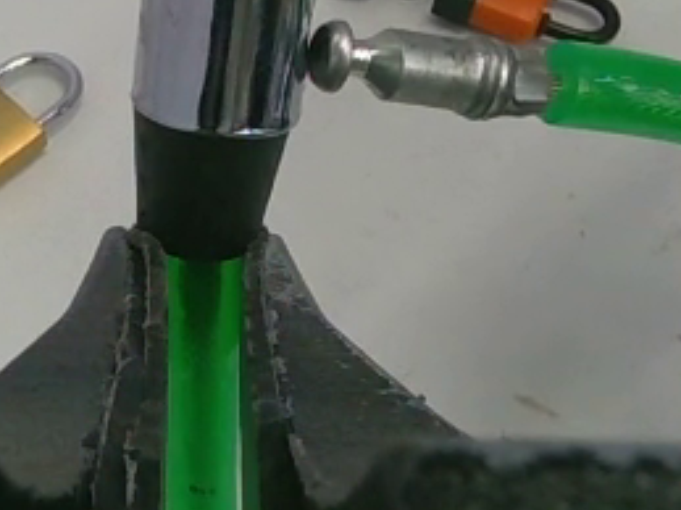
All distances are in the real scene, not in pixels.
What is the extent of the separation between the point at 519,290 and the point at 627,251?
0.142 feet

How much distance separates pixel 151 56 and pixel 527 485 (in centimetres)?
10.9

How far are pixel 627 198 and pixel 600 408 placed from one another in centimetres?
8.6

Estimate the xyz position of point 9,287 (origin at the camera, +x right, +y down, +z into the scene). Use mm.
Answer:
(-116, 12, 354)

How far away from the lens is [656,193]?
394mm

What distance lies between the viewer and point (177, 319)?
142 millimetres

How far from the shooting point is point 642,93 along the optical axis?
0.15m

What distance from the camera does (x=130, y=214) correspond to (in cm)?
37.3

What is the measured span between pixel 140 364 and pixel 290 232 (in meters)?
0.28

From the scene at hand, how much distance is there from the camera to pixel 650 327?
36.4 cm

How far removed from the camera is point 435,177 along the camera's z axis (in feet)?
1.28

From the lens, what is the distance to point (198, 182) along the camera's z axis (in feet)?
0.45

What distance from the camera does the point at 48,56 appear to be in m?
0.40

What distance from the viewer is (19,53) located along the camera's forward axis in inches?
16.26

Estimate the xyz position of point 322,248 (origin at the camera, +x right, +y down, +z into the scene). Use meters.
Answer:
(-0.007, -0.003, 0.372)

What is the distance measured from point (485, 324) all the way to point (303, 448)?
0.948 feet

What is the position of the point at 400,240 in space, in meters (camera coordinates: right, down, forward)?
(0.021, -0.006, 0.375)
